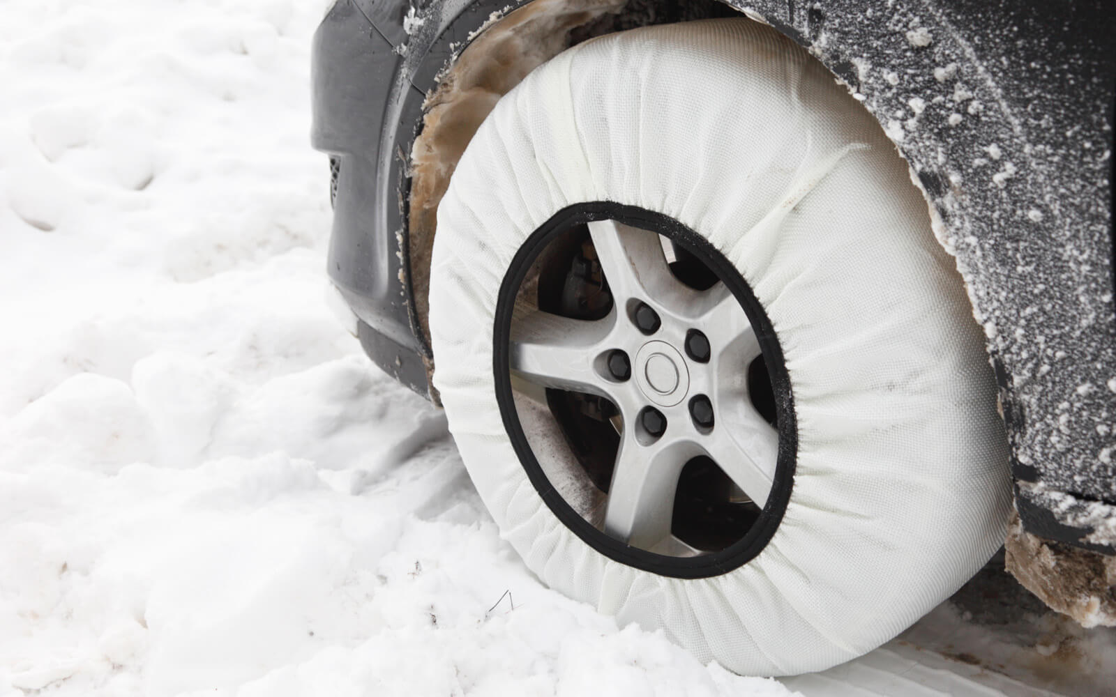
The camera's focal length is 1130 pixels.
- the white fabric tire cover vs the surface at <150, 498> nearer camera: The white fabric tire cover
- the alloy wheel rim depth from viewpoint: 1.155 m
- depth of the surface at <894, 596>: 1.027 m
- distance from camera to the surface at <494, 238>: 1.244 m
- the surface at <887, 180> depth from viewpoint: 0.973 m
